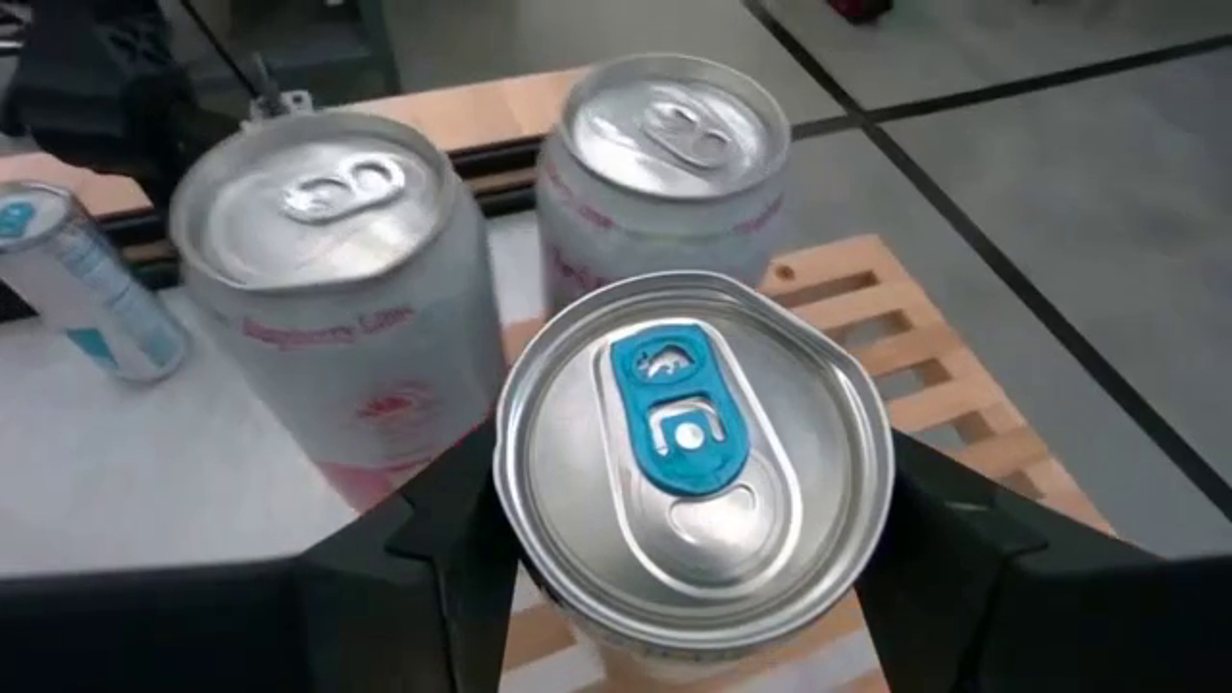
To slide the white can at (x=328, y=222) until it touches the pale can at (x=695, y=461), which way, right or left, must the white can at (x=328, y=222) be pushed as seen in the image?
right
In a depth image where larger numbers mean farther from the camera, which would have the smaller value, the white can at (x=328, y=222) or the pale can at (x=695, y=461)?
the pale can
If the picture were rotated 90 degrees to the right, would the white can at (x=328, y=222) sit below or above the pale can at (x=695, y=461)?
above
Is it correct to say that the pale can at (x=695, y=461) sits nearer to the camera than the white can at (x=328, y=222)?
yes
